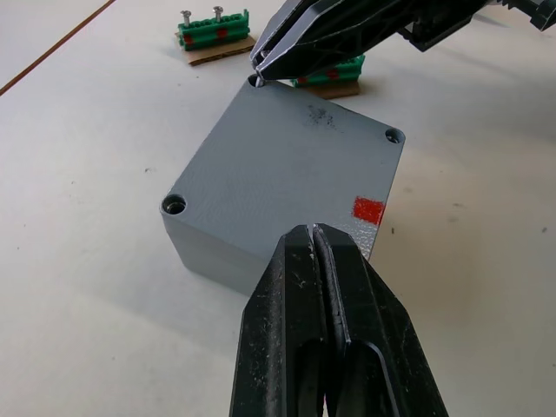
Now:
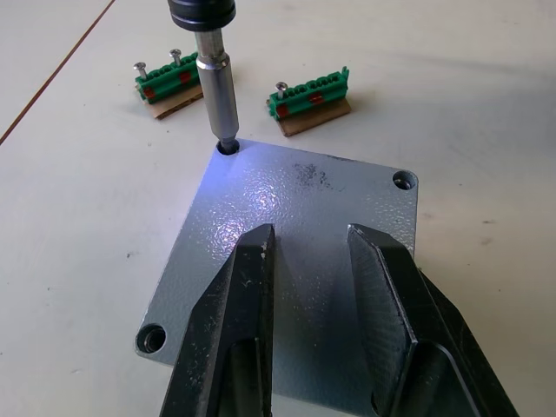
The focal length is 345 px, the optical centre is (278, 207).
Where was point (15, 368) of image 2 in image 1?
[36, 239]
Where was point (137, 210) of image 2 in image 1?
[160, 135]
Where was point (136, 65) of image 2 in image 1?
[183, 12]
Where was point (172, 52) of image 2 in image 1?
[215, 8]
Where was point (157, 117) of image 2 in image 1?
[190, 63]
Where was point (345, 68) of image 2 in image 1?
[362, 55]
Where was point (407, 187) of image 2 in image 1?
[395, 142]
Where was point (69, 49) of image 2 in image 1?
out of view
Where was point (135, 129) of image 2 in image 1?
[168, 69]
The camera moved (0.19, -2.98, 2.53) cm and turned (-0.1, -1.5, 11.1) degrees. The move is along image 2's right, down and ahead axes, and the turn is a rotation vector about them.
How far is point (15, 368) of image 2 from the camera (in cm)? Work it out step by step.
Same point in image 1: (36, 239)
Lens distortion: small
With the camera's turn undone = (36, 239) rotated by (0.1, 1.5, -11.1) degrees = (60, 282)
Shift in y = 282 − 368 = -86 px
Pixels from centre = 282 − 207 = 75 px
Depth = (focal length × move down − pixels from centre × move ahead) ÷ shift = (345 × (-2.98) − 75 × 2.53) ÷ (-86) = (-1028.1 − 189.75) ÷ (-86) = -1217.85 ÷ (-86) = 14.2 cm
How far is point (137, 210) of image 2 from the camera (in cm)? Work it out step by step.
Same point in image 1: (160, 135)
Lens distortion: small
With the camera's turn undone = (160, 135) rotated by (0.1, 1.5, -11.1) degrees = (158, 158)
Shift in y = 158 − 210 = -52 px
Pixels from centre = 158 − 207 = -49 px
Depth = (focal length × move down − pixels from centre × move ahead) ÷ shift = (345 × (-2.98) − (-49) × 2.53) ÷ (-52) = (-1028.1 − (-123.97)) ÷ (-52) = -904.13 ÷ (-52) = 17.4 cm
